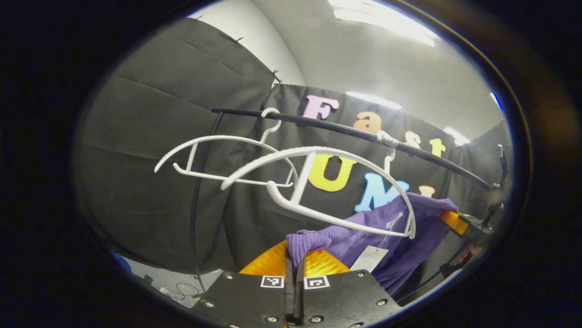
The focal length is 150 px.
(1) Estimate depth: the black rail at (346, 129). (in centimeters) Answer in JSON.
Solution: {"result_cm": 25.6}
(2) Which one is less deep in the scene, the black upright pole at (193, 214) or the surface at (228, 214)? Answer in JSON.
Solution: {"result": "black upright pole at (193, 214)"}
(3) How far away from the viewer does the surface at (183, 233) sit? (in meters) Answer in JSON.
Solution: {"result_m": 0.665}
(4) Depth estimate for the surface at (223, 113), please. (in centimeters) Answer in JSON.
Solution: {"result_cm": 40.0}
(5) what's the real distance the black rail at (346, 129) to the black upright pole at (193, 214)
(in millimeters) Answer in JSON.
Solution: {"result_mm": 541}
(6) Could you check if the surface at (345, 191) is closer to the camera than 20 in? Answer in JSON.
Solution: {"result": false}
